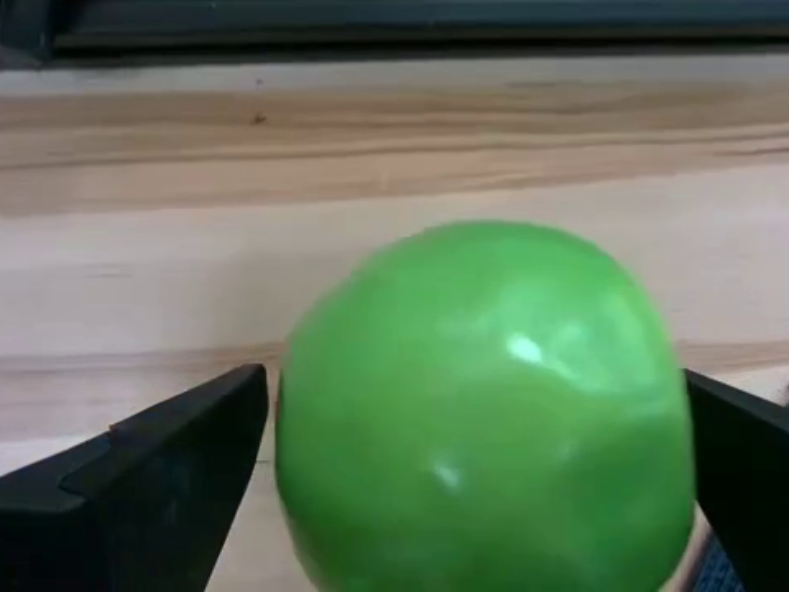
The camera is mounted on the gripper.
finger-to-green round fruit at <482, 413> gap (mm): 35
